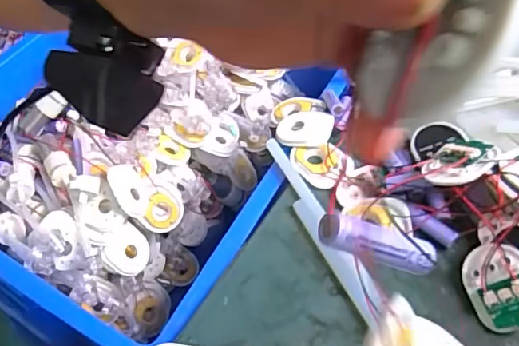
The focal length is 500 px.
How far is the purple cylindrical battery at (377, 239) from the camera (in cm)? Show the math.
Opposite edges: (319, 222), (437, 260)
Real span: about 4.8 cm
Apparent span = sqrt((437 - 319)^2 + (260 - 222)^2) = 124 px
Depth = focal length * real span / apparent span = 500 * 4.8 / 124 = 19.4 cm
